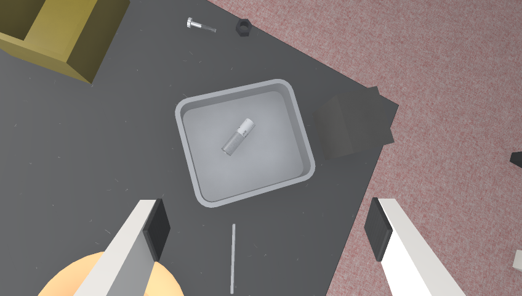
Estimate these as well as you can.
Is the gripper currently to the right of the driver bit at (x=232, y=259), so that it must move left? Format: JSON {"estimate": true}
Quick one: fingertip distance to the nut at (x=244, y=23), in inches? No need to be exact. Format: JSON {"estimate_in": 13}
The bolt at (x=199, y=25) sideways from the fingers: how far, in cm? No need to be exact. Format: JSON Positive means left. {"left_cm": 9}
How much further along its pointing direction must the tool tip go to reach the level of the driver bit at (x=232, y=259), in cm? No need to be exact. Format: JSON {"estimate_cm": 12}
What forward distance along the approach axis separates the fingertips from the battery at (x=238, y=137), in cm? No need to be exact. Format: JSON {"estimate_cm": 21}
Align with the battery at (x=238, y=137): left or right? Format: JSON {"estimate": "left"}
